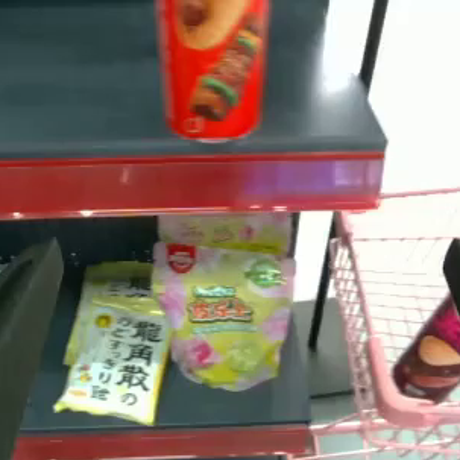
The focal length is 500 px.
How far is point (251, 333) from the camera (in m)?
0.618
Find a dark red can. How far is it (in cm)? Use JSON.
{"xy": [211, 29], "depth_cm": 28.9}
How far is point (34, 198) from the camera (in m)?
0.349
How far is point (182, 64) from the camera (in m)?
0.307
